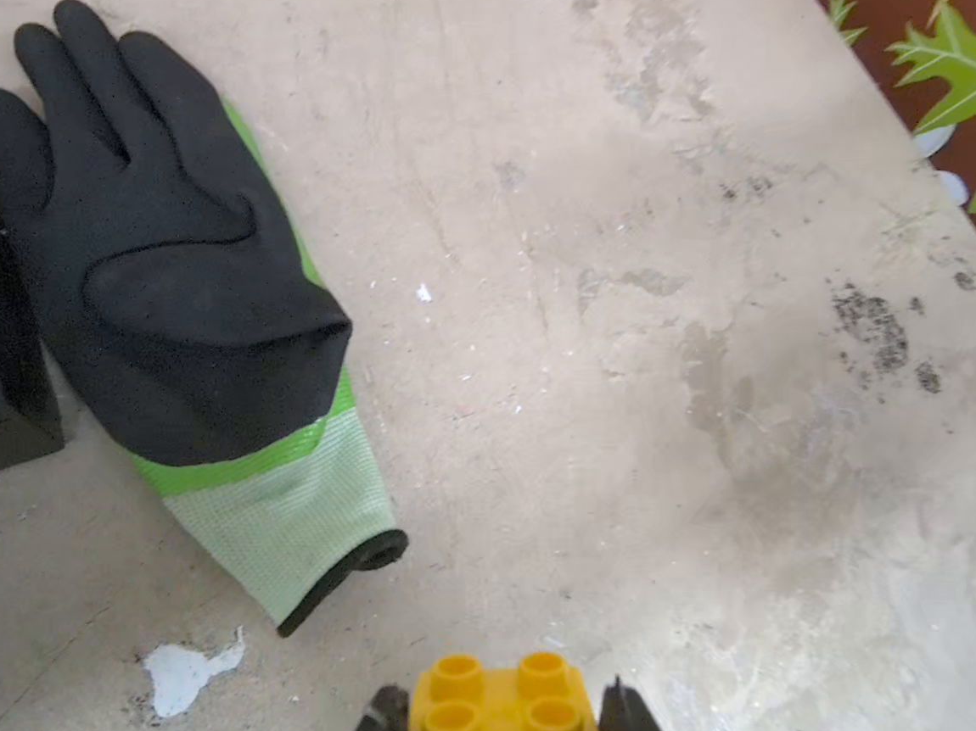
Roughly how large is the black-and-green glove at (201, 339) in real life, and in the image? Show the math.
Physical span ≈ 23.5 cm
Edge pixels: (33, 24), (333, 586)
Apparent span = √((333 - 33)² + (586 - 24)²) = 637 px
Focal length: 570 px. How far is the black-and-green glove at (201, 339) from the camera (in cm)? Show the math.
Depth = focal length × physical span / apparent span = 570 × 23.5 / 637 = 21.0 cm
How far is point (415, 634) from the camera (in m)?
0.214
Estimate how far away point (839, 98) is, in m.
0.423
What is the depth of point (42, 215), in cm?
20.4
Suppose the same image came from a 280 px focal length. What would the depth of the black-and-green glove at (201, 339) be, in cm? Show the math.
Depth = focal length × physical span / apparent span = 280 × 23.5 / 637 = 10.3 cm
